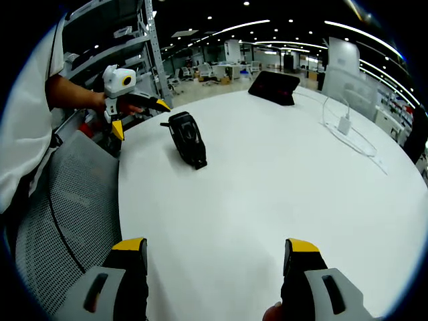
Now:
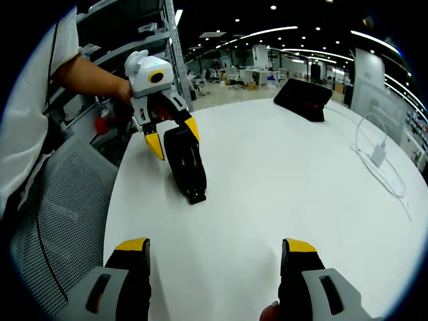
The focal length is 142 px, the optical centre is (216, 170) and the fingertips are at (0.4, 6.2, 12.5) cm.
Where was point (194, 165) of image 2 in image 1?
[196, 140]
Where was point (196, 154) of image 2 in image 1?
[196, 130]
